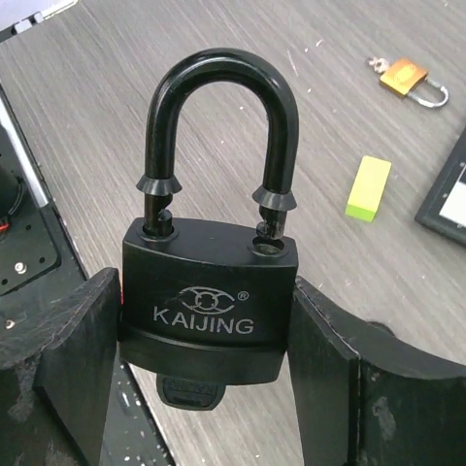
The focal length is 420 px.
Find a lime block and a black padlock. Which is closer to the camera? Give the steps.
Lime block: pixel (368, 188), depth ≈ 36.0 cm
Black padlock: pixel (207, 291), depth ≈ 12.5 cm
Depths: 12.5 < 36.0
Closer to the camera: black padlock
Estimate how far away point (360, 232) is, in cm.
37.2
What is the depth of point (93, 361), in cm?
10.4
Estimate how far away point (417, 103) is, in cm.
41.2
